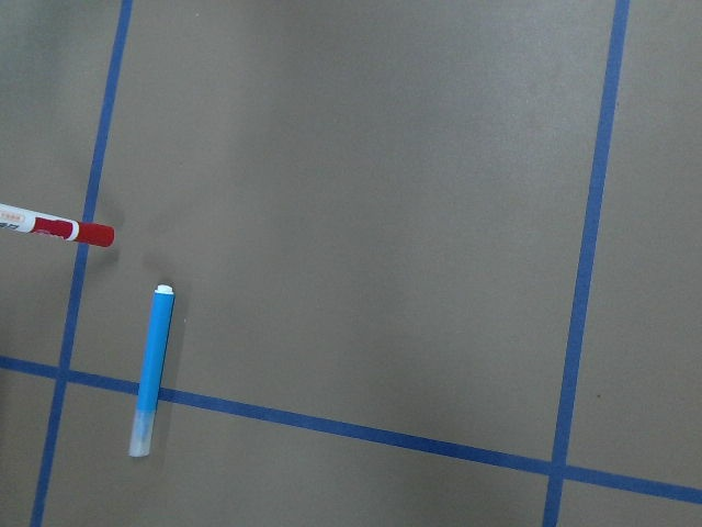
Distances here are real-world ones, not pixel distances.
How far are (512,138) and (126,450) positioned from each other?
39.0 cm

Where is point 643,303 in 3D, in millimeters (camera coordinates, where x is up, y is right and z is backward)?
(-30, 210, -364)

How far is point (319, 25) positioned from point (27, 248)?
309 millimetres

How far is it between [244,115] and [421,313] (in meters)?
0.214

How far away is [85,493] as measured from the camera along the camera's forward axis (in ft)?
1.338

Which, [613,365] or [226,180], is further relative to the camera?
[226,180]

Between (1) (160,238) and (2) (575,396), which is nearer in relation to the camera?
(2) (575,396)

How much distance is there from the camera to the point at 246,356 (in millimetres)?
399

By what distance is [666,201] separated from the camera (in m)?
0.367

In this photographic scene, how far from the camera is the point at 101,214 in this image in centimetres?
42.4

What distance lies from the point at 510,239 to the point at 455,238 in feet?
0.132

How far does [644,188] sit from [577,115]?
72 millimetres

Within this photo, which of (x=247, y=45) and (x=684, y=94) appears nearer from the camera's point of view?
(x=684, y=94)

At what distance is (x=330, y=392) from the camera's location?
38.8 cm

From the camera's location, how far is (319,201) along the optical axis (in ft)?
1.314

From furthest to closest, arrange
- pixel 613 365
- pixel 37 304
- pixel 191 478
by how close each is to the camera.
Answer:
pixel 37 304 → pixel 191 478 → pixel 613 365

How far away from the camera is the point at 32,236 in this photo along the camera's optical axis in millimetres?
431

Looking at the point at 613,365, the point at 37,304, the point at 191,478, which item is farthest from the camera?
the point at 37,304

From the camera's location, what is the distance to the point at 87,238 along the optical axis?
0.387 meters

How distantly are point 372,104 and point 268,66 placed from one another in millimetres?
93

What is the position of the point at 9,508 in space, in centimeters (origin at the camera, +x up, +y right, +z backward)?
(-20.4, -28.3, -41.5)

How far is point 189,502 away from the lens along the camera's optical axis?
0.396m

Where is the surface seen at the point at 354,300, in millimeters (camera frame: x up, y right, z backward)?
(-30, 3, -391)
